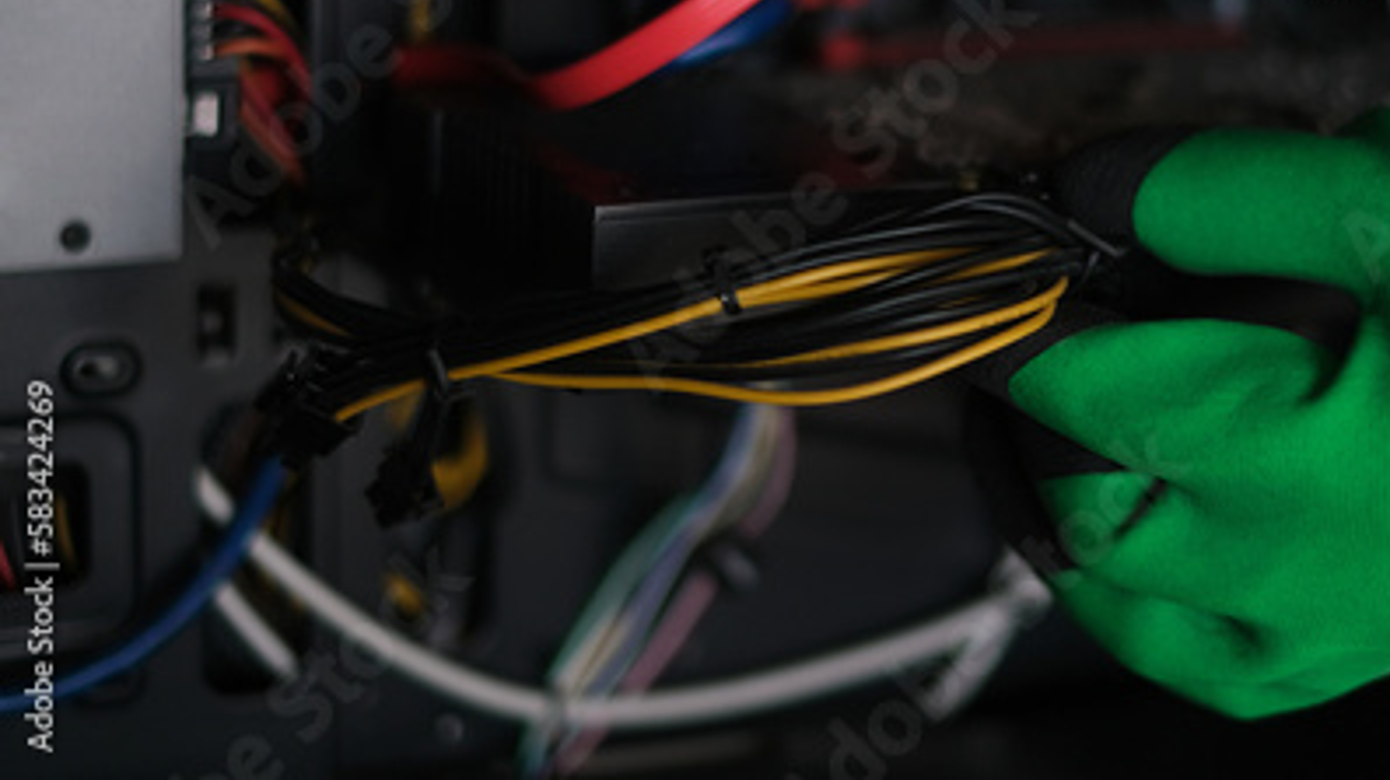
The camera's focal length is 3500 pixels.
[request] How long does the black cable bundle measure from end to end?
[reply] The object referred to as the black cable bundle is roughly 14.4 cm long.
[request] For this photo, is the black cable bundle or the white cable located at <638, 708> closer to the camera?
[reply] Out of the black cable bundle and the white cable located at <638, 708>, closest to the camera is the black cable bundle.
